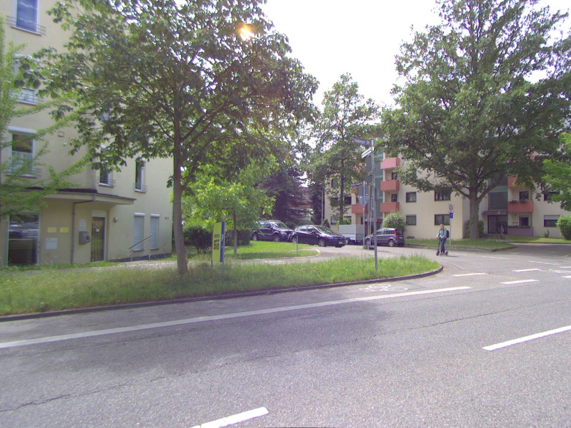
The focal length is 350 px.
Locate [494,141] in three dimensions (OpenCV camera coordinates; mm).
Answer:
(14625, -4904, 23903)

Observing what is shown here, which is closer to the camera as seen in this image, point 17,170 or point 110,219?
point 17,170

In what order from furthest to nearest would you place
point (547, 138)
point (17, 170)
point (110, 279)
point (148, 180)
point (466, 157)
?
1. point (466, 157)
2. point (547, 138)
3. point (148, 180)
4. point (17, 170)
5. point (110, 279)

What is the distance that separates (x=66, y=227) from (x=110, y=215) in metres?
2.67

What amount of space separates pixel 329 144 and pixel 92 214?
2242 cm

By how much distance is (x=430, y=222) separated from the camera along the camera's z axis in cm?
4003

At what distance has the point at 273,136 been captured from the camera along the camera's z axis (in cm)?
1063

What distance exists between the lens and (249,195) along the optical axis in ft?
53.7

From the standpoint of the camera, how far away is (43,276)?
7820 mm

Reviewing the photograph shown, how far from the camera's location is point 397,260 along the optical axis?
452 inches

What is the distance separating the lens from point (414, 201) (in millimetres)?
41750

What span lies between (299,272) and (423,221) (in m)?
35.0

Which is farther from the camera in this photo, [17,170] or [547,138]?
[547,138]

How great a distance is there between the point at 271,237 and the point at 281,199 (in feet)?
95.0

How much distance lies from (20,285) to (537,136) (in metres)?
28.6

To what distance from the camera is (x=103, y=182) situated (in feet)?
58.4

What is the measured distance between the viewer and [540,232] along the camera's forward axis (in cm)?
3675

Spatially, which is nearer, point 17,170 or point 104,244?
point 17,170

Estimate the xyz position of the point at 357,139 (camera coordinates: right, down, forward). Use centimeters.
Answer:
(225, -221, 1085)

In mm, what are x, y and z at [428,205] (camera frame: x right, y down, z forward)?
(16758, -1000, 40294)

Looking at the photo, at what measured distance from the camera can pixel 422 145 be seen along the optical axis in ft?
98.3

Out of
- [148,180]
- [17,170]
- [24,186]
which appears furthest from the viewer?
[148,180]

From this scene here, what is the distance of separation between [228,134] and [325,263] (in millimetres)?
4917
